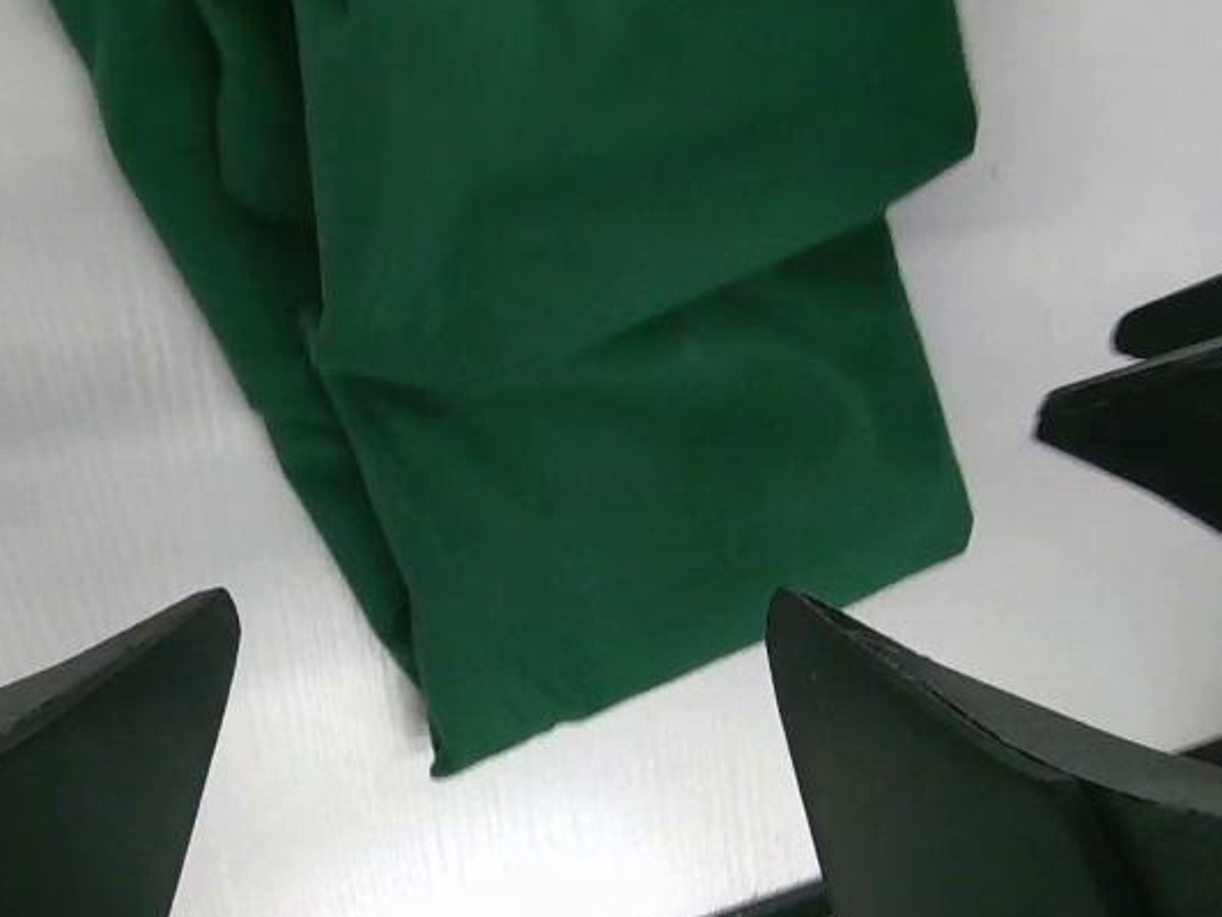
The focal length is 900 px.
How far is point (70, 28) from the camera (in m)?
0.211
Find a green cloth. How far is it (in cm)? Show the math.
Pixel: (520, 214)
Endpoints: (231, 358), (958, 42)
Size in the image = sqrt((958 - 231)^2 + (358 - 42)^2) = 793 px
Actual size: about 21.5 cm
Depth = focal length * actual size / size in the image = 900 * 21.5 / 793 = 24.4 cm
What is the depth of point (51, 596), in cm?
24.2
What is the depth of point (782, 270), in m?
0.282
